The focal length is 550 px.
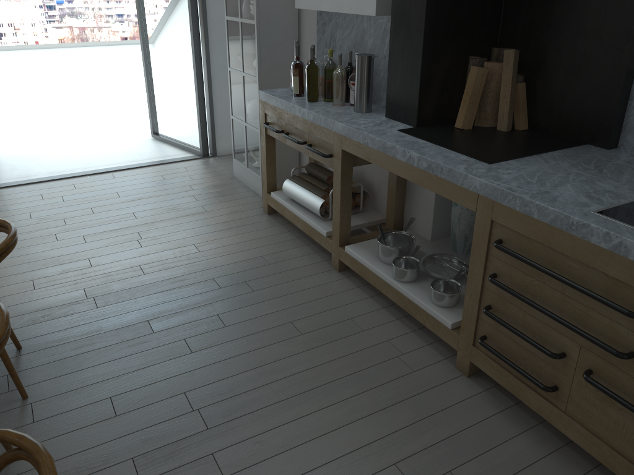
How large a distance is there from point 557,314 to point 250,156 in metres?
19.5

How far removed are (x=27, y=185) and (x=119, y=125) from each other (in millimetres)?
2193

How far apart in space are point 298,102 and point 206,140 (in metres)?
2.28

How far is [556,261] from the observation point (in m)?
2.02

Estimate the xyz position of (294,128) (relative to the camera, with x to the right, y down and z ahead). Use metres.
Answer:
(-0.15, -0.62, 3.66)

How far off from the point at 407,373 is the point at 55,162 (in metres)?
4.43

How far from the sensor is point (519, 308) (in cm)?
222

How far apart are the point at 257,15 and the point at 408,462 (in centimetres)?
327

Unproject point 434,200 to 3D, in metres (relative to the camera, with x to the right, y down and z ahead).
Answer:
(0.71, -0.12, 3.32)

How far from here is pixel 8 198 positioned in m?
4.63

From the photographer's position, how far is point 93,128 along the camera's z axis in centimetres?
677

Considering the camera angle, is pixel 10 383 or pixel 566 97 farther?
pixel 566 97

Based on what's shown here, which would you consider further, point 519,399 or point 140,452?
point 519,399

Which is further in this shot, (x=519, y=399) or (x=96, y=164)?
(x=96, y=164)

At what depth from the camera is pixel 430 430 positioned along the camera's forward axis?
2.28 metres

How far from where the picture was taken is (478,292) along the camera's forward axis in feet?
7.87

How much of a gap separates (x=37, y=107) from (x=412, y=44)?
6733 mm

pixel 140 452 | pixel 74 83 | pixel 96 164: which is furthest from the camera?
pixel 74 83

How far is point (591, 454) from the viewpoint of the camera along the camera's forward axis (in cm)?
204

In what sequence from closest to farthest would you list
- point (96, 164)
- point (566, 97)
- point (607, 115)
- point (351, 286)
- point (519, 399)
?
point (519, 399) < point (607, 115) < point (566, 97) < point (351, 286) < point (96, 164)

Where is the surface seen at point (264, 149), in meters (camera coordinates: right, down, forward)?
(-0.40, -0.54, 4.15)

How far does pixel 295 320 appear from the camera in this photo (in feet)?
9.87

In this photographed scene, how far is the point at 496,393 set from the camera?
249 cm
